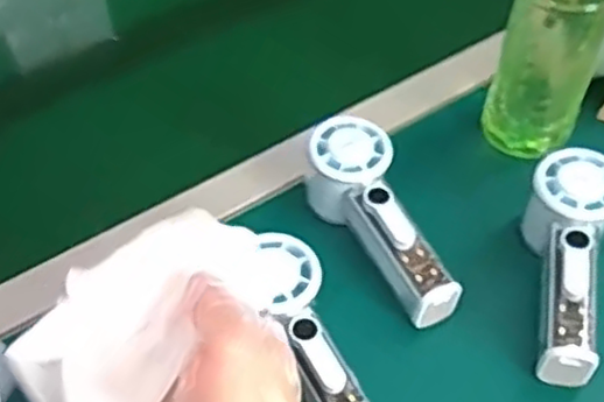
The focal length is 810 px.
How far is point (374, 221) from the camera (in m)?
0.533
